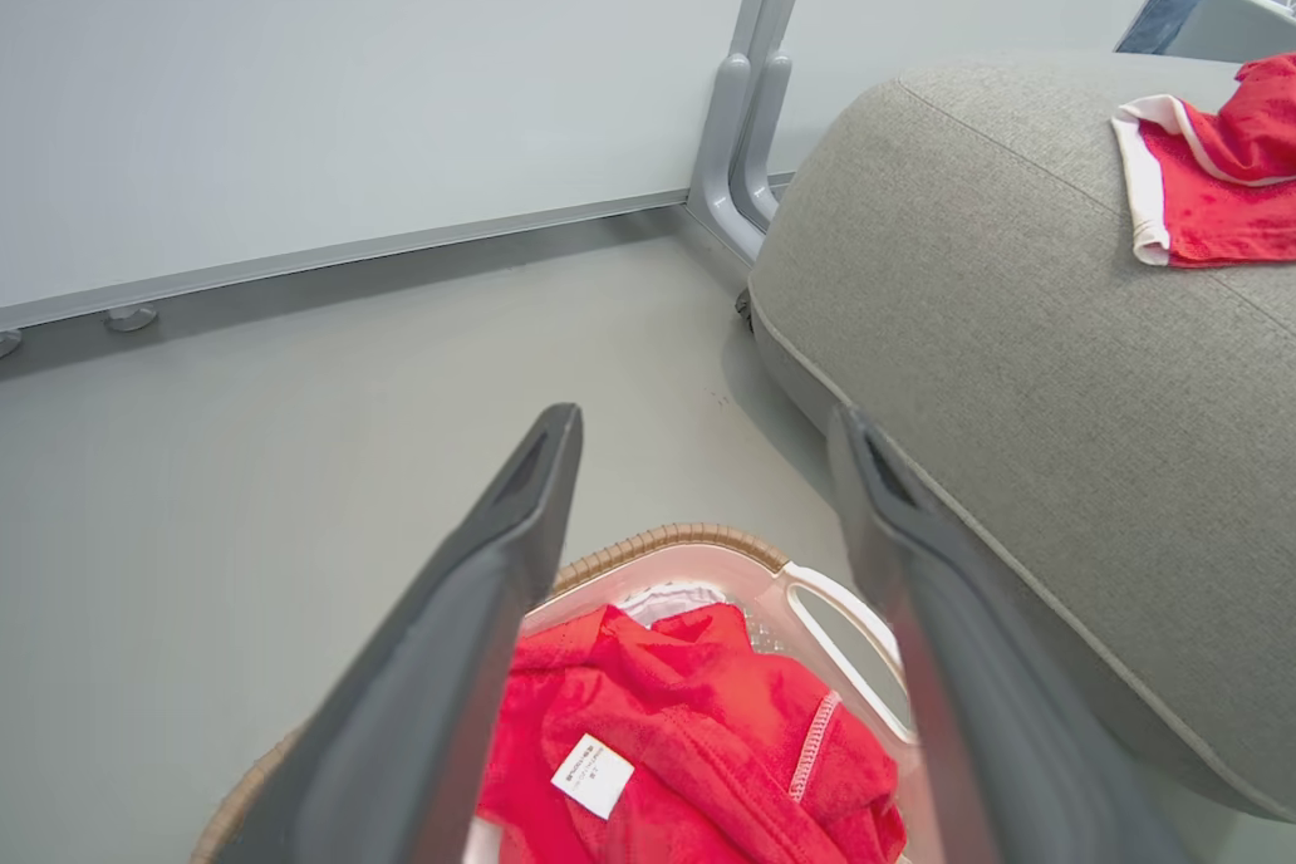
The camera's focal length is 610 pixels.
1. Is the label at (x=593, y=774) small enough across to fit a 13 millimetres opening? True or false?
false
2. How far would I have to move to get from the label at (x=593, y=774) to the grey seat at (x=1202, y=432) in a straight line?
~13.9 inches
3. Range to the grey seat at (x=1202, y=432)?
The depth is 12.5 inches.
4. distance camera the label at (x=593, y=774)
10.9 inches, roughly.
